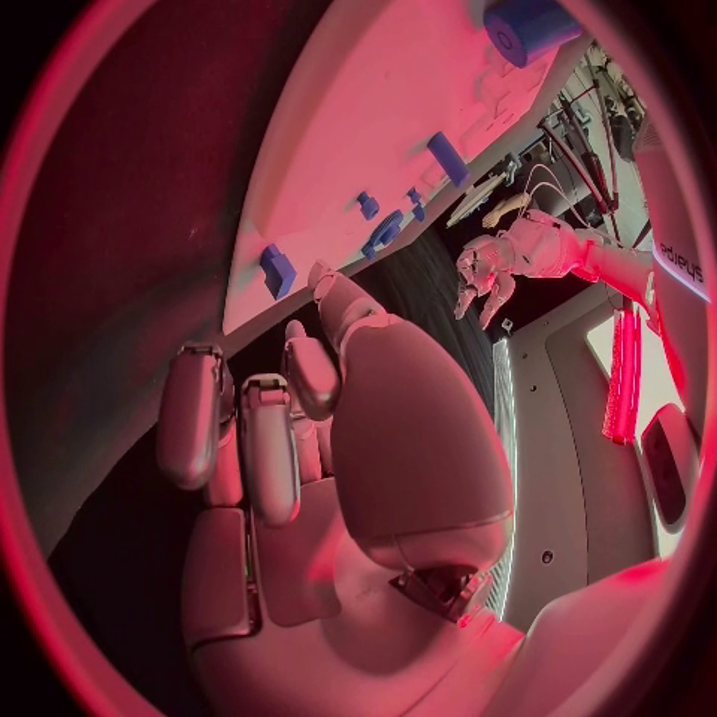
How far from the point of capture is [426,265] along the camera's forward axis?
5.821 feet

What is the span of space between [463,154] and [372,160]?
227mm

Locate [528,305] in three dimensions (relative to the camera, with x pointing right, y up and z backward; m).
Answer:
(2.487, 0.603, -2.173)

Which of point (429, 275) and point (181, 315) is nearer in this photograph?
point (181, 315)

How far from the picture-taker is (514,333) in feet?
7.866

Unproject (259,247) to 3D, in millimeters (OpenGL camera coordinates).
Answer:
(-62, 59, -116)

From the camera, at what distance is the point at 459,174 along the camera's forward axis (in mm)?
113

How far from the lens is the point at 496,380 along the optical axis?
211.6 centimetres

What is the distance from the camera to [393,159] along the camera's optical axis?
0.111m

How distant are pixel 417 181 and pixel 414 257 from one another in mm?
1581

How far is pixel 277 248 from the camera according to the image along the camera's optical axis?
125 millimetres

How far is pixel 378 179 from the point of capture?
12.5 centimetres

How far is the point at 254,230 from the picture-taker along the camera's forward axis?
10.1cm

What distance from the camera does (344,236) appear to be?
212mm

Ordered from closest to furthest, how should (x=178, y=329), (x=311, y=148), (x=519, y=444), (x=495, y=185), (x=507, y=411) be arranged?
(x=311, y=148) → (x=178, y=329) → (x=495, y=185) → (x=519, y=444) → (x=507, y=411)

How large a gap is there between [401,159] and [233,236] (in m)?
0.122

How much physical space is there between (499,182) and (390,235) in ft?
5.238

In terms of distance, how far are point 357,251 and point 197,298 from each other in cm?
24.9

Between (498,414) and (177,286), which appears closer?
(177,286)

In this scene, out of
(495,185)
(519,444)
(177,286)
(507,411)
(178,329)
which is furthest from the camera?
(507,411)

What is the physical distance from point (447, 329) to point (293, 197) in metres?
1.732

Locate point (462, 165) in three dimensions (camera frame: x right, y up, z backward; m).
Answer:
(0.082, 0.116, -0.110)
